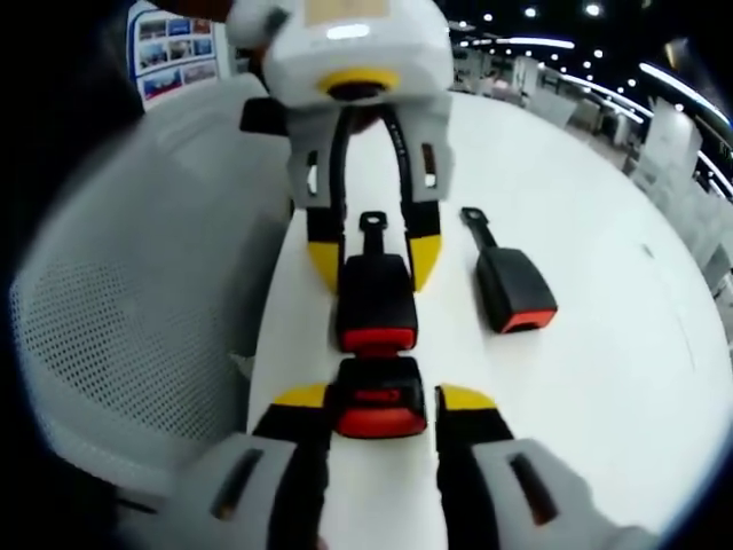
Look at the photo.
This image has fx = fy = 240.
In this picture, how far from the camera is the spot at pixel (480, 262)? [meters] 0.19 m
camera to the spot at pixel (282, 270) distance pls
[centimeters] 21 cm
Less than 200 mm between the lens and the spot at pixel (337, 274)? yes
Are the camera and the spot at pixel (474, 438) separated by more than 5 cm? yes
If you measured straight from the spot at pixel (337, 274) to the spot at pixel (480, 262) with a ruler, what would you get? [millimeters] 116 mm
